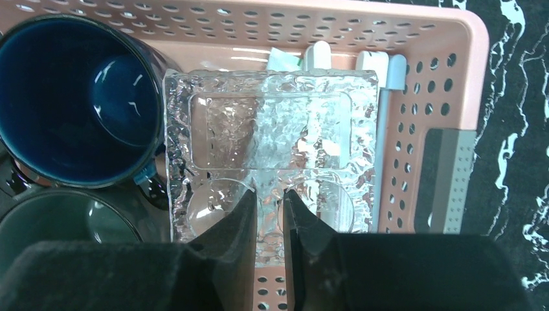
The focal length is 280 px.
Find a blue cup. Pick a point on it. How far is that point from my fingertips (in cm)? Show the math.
Where the fingertips would meet: at (260, 191), depth ≈ 14.9 cm
Blue cup: at (83, 72), depth ≈ 18.8 cm
Forward = object depth - fingertip depth = 18.8 - 14.9 = 3.9 cm
Right of the fingertips ≈ -12.2 cm
Down from the fingertips ≈ -7.5 cm
Straight-line distance = sqrt(forward^2 + right^2 + down^2) = sqrt(3.9^2 + (-12.2)^2 + (-7.5)^2) = 14.8 cm
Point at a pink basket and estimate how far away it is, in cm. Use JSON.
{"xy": [216, 35], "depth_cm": 20.0}
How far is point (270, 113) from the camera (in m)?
0.133
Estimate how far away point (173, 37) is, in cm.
21.1
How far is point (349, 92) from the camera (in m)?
0.131
